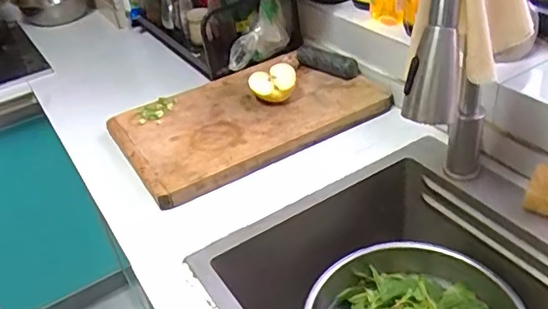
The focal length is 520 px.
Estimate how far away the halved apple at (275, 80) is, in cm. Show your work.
Edge pixels: (247, 82), (296, 82)
Actual size ≈ 9.1 cm
Size in the image = 296 - 247 = 49 px
Distance from the camera = focal length × actual size / size in the image = 520 × 9.1 / 49 = 96.6 cm
